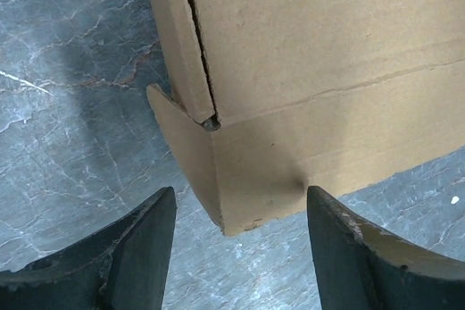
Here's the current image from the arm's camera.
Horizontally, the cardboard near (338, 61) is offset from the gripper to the right.
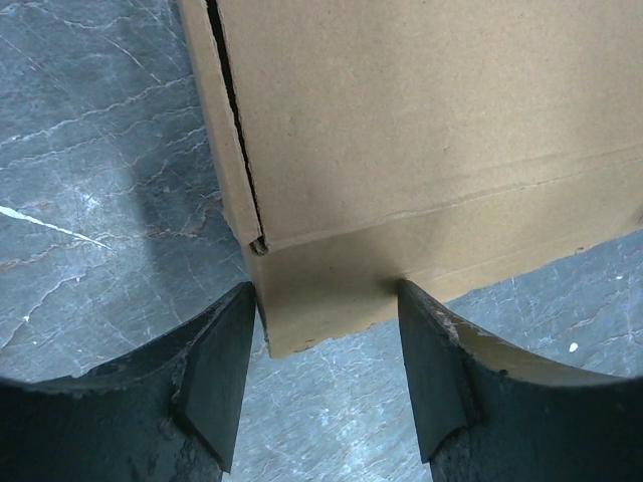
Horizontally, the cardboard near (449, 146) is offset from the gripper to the right.
